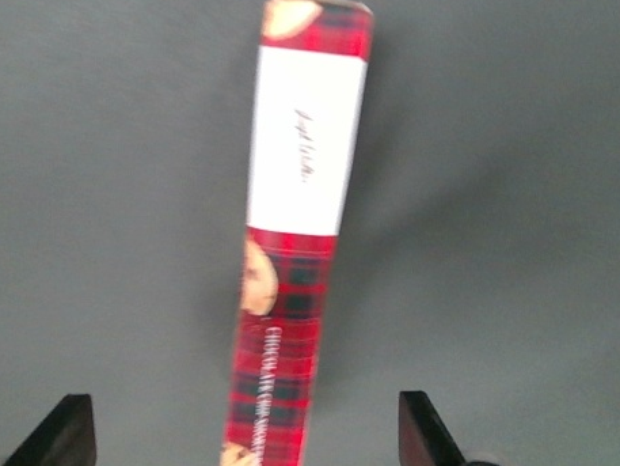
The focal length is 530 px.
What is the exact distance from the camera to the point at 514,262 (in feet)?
1.073

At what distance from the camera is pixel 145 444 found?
1.173ft

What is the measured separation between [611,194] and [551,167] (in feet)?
0.132

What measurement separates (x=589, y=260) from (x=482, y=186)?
83 millimetres

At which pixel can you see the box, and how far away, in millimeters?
(304, 163), 232 millimeters

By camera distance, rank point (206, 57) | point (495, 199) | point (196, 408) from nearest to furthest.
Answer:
point (206, 57)
point (495, 199)
point (196, 408)

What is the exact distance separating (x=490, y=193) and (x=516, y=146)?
3.0cm

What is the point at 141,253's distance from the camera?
31.5cm

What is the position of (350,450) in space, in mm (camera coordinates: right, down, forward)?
(28, 150, 367)

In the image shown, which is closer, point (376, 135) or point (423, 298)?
point (376, 135)

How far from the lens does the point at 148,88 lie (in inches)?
11.24

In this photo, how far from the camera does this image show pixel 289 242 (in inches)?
9.56

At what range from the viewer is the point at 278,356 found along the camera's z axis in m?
0.260

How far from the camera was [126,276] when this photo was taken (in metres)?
0.319

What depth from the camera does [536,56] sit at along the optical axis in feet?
0.948

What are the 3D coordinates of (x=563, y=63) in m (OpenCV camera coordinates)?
(0.137, -0.092, 0.290)

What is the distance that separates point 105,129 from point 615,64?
0.283 metres

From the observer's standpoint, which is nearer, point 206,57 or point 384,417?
point 206,57
